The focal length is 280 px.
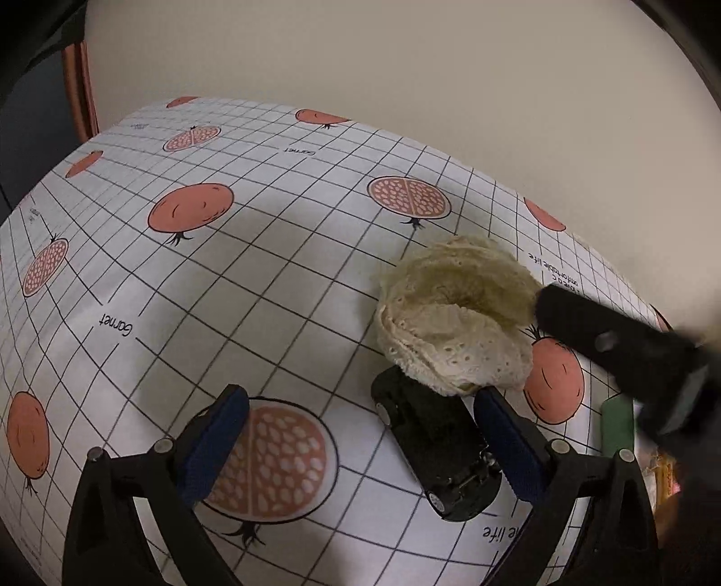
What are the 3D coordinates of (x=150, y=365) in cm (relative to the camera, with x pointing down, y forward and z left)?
(2.8, 11.0, 10.7)

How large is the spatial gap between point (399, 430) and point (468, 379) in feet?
0.113

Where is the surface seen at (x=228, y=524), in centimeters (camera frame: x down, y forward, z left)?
(9.2, 8.2, 5.6)

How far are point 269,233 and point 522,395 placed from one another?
186 millimetres

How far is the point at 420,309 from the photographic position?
0.392 ft

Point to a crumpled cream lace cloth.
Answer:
[451,316]

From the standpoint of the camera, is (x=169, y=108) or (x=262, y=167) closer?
(x=262, y=167)

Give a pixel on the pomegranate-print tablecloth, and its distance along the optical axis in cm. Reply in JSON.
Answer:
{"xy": [280, 280], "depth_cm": 15.0}

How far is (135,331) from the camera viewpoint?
0.382ft

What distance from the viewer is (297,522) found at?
90mm

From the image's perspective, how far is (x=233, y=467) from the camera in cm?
9.7

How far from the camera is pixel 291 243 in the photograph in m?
0.165

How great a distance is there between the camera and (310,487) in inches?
3.91

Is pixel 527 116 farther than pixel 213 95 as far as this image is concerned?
No

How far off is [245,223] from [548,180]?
32.5 centimetres

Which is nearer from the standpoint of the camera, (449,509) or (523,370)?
(449,509)

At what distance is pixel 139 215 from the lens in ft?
0.520

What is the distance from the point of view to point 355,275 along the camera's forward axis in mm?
161

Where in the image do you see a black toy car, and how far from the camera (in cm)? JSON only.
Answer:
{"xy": [437, 451], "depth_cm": 9.4}

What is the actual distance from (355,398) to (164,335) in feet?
0.345
